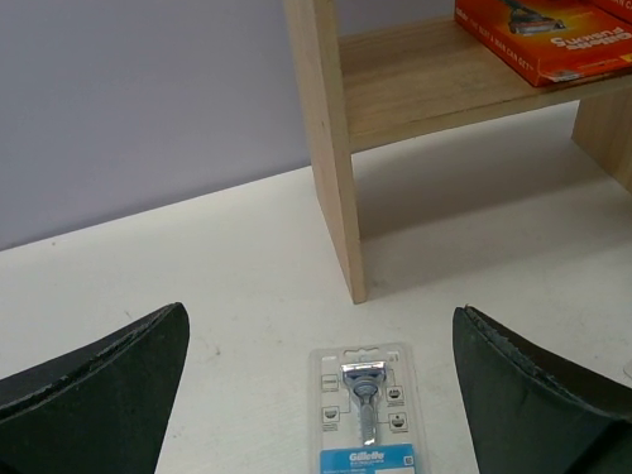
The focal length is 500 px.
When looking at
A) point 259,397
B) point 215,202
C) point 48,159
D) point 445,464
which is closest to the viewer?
point 445,464

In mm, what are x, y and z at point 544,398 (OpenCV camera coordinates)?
(39, 27, 81)

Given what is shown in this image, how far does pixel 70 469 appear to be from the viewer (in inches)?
3.36

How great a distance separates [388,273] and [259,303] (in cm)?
15.3

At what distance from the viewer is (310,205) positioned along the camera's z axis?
682mm

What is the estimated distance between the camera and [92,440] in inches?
3.67

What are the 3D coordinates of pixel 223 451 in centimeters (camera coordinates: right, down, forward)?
(-8.5, 19.7, 45.0)

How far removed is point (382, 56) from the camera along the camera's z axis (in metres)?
0.507

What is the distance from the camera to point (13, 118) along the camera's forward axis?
0.593 meters

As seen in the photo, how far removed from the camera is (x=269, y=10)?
591 mm

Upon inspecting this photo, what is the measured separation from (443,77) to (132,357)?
0.419m

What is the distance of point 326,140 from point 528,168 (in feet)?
1.224

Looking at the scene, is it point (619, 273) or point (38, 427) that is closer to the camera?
point (38, 427)

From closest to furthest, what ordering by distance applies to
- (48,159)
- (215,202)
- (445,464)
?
(445,464), (48,159), (215,202)

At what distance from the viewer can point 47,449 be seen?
0.079 meters

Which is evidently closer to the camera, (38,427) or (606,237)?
(38,427)

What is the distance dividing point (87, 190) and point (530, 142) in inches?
24.56

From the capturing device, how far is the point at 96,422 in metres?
0.095

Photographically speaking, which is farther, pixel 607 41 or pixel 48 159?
pixel 48 159

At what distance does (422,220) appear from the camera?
0.633 m

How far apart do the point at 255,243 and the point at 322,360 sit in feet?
0.659

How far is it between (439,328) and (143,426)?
0.435m

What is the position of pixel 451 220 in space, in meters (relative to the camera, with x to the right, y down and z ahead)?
(0.172, -0.021, 0.625)
